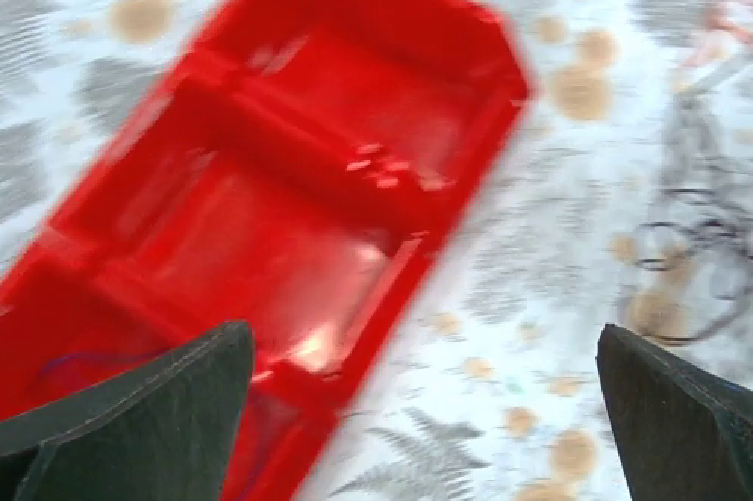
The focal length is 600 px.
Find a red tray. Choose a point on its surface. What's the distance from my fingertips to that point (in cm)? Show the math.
Where the fingertips would meet: pixel (425, 339), depth ≈ 14.9 cm
Red tray: pixel (285, 186), depth ≈ 38.8 cm
Ahead = object depth - fingertip depth = 38.8 - 14.9 = 23.9 cm
Right of the fingertips ≈ -9.3 cm
Down from the fingertips ≈ -7.1 cm
Straight-line distance = √(ahead² + right² + down²) = √(23.9² + (-9.3)² + (-7.1)²) = 26.6 cm
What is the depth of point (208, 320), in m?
0.294
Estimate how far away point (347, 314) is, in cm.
37.7
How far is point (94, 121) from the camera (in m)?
0.391
